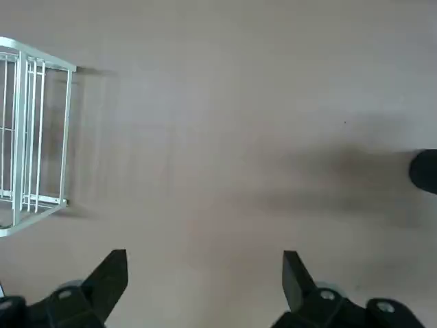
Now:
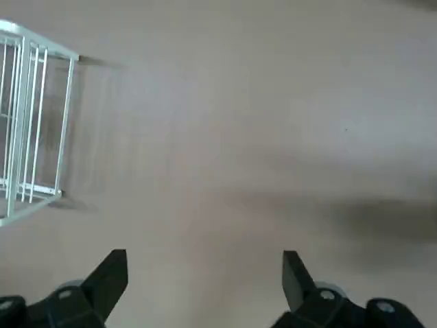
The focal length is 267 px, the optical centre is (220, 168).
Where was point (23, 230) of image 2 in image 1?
[31, 241]
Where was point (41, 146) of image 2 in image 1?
[44, 157]
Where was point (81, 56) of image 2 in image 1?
[78, 67]
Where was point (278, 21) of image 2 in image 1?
[270, 20]
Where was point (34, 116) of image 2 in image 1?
[35, 128]
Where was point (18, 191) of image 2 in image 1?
[24, 201]
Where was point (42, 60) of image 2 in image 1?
[41, 72]
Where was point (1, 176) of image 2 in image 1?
[8, 189]
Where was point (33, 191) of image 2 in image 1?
[39, 201]
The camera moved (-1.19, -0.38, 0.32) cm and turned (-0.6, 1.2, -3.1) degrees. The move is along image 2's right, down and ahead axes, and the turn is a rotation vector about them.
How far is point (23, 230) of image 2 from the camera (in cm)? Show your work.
In image 1: (31, 241)
Lens distortion: small
Without the rotation = (31, 241) rotated by (0.6, -1.2, 3.1) degrees = (19, 229)
Shift in x = 19 - 23 = -4 px, too small to triangulate
Estimated depth ~ 61.3 cm
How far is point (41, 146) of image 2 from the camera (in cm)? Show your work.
In image 1: (44, 157)
Lens distortion: small
Without the rotation = (44, 157) rotated by (0.6, -1.2, 3.1) degrees = (37, 144)
Shift in x = 37 - 41 = -4 px, too small to triangulate
Estimated depth ~ 58.2 cm
